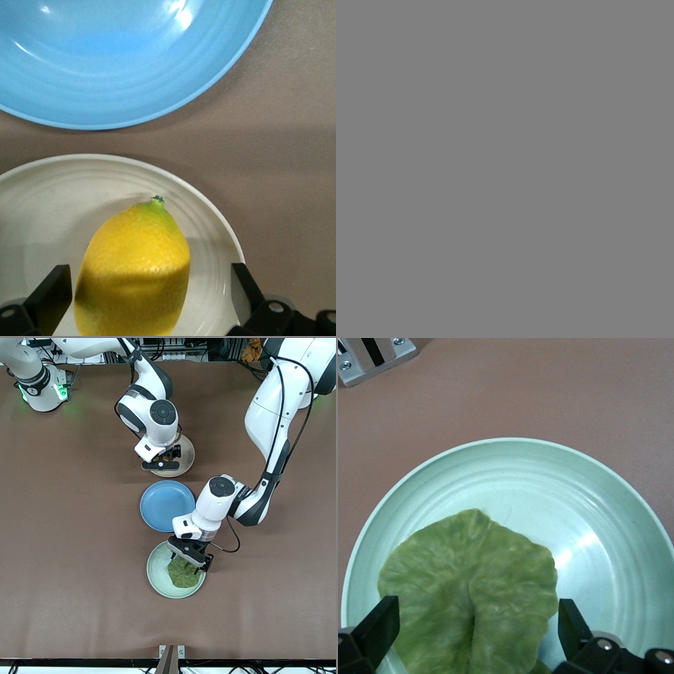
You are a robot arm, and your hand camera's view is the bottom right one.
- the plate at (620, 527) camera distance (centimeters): 18.2
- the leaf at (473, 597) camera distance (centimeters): 16.2
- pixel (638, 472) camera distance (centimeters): 21.6
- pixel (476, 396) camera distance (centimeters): 25.2
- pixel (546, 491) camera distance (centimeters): 20.0
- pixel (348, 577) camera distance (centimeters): 15.8
